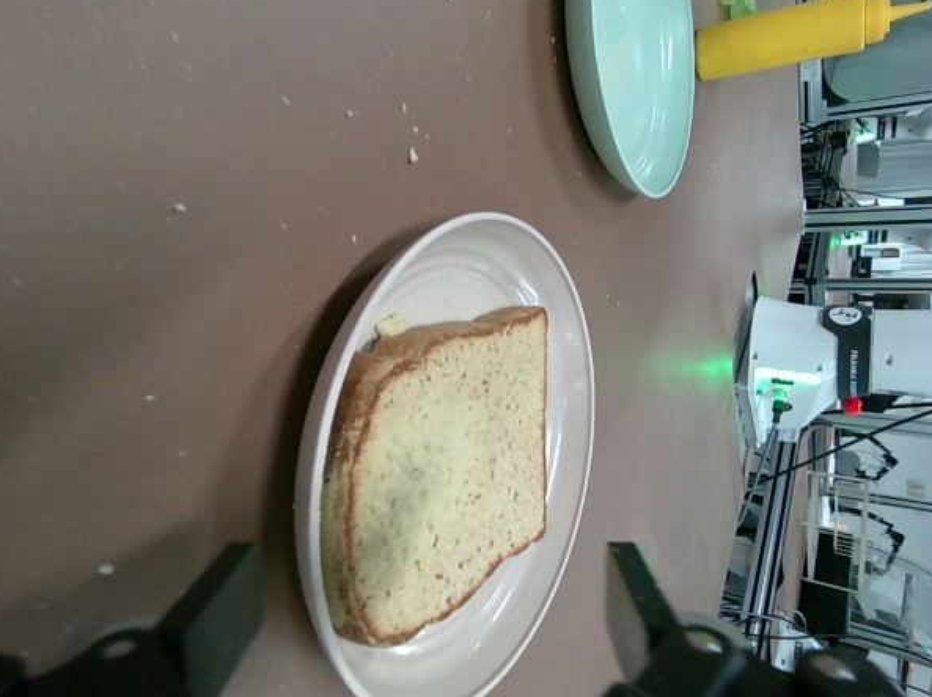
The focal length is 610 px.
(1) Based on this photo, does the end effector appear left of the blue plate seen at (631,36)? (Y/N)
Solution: Y
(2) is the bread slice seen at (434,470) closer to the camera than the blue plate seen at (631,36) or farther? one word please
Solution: closer
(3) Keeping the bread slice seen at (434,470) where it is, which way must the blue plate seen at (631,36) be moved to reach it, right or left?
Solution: left
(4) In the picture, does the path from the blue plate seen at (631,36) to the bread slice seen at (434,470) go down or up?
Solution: down
